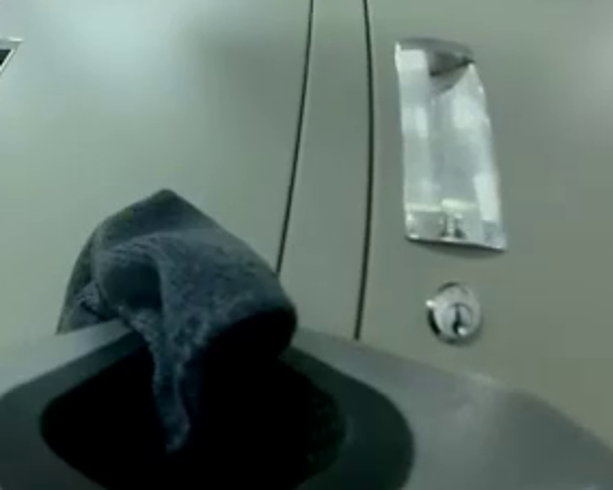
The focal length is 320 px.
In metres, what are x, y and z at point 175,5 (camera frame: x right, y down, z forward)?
(-0.075, -0.148, 0.154)

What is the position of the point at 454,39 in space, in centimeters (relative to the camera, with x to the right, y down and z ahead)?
(8.8, -10.5, 15.8)

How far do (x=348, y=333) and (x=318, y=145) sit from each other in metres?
0.076

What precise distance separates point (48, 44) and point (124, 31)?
0.062 meters

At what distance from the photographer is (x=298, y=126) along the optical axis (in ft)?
0.459

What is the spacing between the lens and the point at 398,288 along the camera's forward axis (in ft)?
0.424

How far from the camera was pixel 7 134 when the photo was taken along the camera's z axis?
12.7 centimetres

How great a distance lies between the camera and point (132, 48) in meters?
0.144

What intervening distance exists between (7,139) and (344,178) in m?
0.184

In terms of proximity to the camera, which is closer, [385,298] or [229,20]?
[385,298]

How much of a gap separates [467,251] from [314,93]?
0.094 meters

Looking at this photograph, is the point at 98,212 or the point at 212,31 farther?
the point at 212,31

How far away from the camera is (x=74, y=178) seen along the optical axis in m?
0.126

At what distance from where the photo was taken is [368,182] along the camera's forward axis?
13.7 centimetres

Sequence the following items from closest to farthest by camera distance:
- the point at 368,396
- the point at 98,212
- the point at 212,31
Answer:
the point at 368,396 < the point at 98,212 < the point at 212,31

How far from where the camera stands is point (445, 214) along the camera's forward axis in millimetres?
136

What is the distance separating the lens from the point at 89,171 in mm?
127

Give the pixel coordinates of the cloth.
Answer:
(171, 292)
